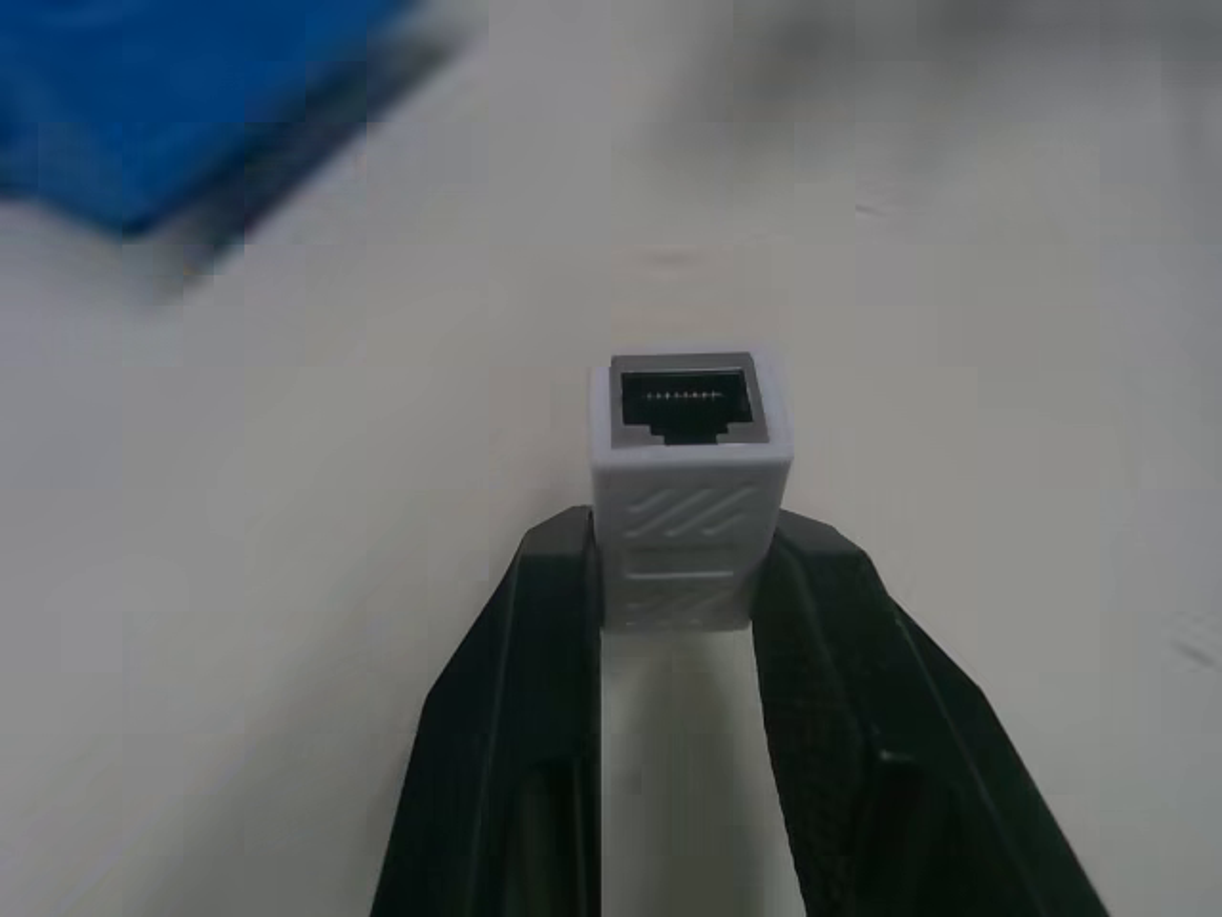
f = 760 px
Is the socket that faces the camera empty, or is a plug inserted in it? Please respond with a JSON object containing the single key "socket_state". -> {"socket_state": "empty"}
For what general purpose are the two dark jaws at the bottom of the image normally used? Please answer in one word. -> Gripping
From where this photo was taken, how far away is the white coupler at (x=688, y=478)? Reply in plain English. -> As far as I can tell, the white coupler at (x=688, y=478) is 7.8 centimetres from the camera.
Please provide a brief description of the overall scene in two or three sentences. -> Two dark gripper fingers extend from the bottom of the image and are positioned on either side of a small white connector with a socket facing the camera. Beneath them lies a plain, pale surface. A blurred blue object is partly visible in the upper left corner.
